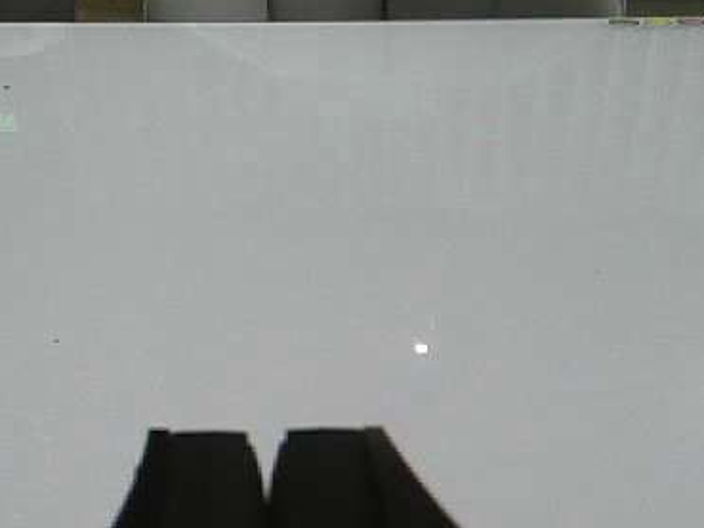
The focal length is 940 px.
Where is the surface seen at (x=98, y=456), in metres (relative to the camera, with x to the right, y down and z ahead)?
(-0.099, 0.076, 0.363)

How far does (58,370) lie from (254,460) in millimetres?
323

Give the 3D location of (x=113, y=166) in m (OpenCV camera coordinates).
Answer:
(-0.154, -0.063, 0.596)

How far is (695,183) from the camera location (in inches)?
22.99

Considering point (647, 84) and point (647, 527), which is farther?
point (647, 84)

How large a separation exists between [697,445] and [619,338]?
7.2 cm

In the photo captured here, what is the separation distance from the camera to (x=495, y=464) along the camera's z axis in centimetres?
36.8

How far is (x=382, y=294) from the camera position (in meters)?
0.471

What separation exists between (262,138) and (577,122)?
21.7 cm

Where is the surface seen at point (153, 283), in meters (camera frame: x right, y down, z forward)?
(-0.102, 0.010, 0.475)

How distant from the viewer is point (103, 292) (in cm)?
46.5

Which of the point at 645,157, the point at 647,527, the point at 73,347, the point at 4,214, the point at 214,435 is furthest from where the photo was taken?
the point at 645,157

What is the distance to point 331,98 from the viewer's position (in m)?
0.709

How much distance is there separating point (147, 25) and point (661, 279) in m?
0.563

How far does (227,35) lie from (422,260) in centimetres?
42.9

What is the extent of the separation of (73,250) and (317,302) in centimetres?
14.4

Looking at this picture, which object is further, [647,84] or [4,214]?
[647,84]

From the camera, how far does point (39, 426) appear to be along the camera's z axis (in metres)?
0.377

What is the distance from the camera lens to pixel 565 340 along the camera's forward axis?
441mm

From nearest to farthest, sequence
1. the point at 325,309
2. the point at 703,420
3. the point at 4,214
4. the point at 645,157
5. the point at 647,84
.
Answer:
the point at 703,420
the point at 325,309
the point at 4,214
the point at 645,157
the point at 647,84

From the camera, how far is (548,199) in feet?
1.850

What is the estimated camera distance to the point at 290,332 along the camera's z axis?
44.0cm

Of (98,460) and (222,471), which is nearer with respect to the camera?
(222,471)
